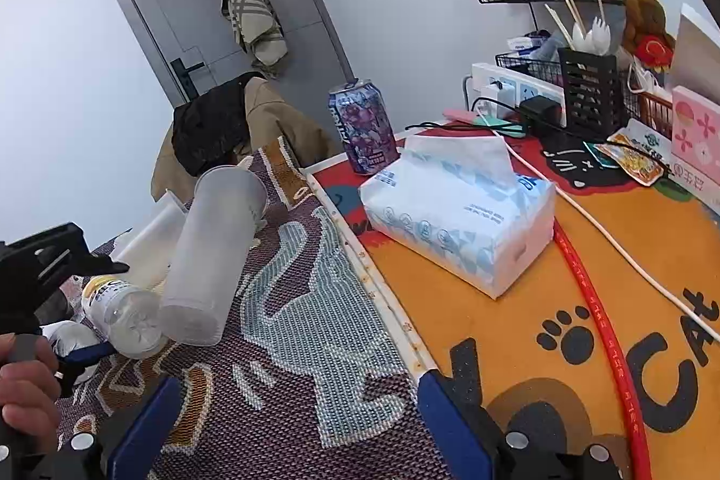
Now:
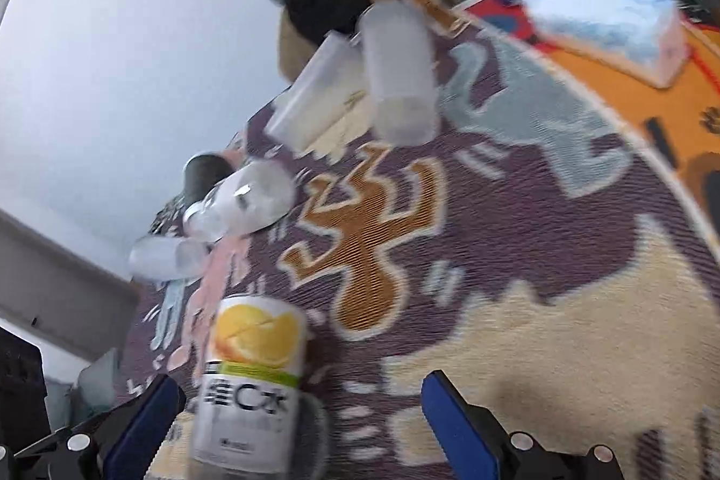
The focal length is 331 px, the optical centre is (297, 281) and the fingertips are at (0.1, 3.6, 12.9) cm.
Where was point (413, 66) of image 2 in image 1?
[221, 256]
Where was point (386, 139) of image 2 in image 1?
[174, 334]
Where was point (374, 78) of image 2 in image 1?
[174, 271]
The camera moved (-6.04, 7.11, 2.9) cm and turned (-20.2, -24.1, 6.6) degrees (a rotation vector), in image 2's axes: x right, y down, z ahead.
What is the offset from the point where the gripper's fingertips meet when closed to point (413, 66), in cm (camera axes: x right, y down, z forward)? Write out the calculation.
Match in image 1: (221, 256)
Lens distortion: too large to triangulate
Estimated depth ≈ 21.7 cm
Right of the camera ≈ 9.5 cm
Down from the camera ≈ -17.6 cm
From the fingertips = (right, down, depth) - fingertips = (9.5, -17.6, 21.7) - (0.1, 3.6, 12.9) = (9.4, -21.2, 8.8) cm
Is that point where the fingertips would close? no
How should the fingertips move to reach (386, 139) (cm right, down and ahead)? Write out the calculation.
Match in image 1: (174, 334)
Lens distortion: too large to triangulate
Estimated depth ≈ 24.9 cm
Right of the camera ≈ 7.4 cm
Down from the camera ≈ -11.8 cm
From the fingertips = (right, down, depth) - fingertips = (7.4, -11.8, 24.9) - (0.1, 3.6, 12.9) = (7.3, -15.4, 12.0) cm
Is that point where the fingertips would close? no
